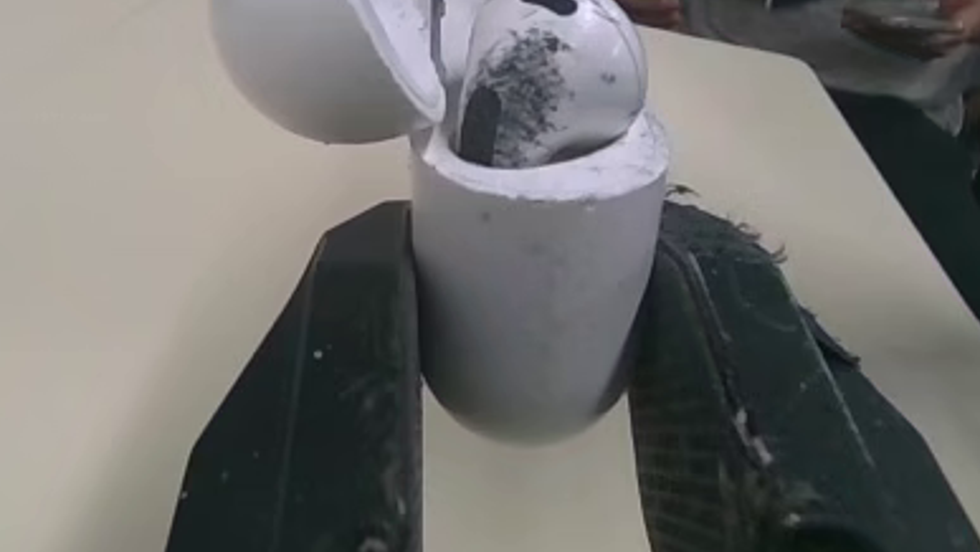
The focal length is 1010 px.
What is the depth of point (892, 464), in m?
0.06
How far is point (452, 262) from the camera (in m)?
0.08
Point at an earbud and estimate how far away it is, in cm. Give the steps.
Pixel: (555, 74)
Opposite edges: (467, 64), (645, 86)
Size in pixels = √((645 − 467)² + (86 − 64)²) = 179 px
Real size ≈ 1.4 cm
Distance = focal length × real size / size in pixels = 1010 × 1.4 / 179 = 7.9 cm
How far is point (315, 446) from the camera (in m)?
0.06
